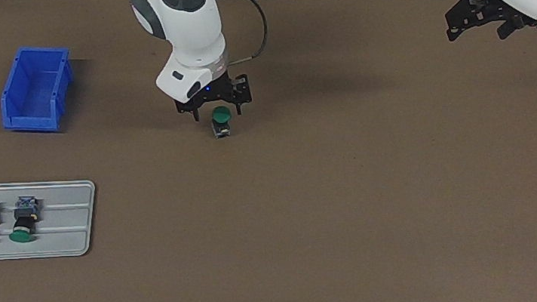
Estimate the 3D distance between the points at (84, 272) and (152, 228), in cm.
14.1
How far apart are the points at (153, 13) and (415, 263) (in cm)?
64.6
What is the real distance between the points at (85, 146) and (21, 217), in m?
0.186
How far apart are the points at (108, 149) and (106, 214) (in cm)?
14.0
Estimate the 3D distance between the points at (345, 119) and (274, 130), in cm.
16.0
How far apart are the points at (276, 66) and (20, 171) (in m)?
0.608
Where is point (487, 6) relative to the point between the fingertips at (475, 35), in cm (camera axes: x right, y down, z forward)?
-3.5, -3.4, -9.4
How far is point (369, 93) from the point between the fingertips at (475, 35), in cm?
29.1
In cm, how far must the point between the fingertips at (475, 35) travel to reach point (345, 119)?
31.7
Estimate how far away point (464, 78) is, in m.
1.096
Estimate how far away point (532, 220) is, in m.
0.899
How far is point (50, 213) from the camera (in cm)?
88.7
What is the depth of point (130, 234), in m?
0.870
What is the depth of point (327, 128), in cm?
101.2
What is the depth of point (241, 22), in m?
1.189
